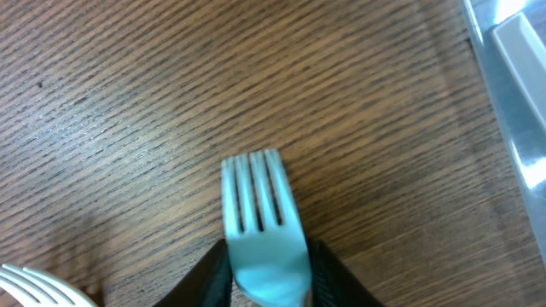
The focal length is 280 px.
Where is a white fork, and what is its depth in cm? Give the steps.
Pixel: (268, 251)
Edges: (226, 238), (300, 224)
Size in pixels = √((300 − 226)² + (238 − 224)²) = 75 px
Real size ≈ 2.3 cm
Distance from the camera = focal length × real size / size in pixels = 280 × 2.3 / 75 = 8.6 cm
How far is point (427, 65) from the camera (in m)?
0.084
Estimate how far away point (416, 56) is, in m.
0.084
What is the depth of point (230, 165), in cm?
9.1
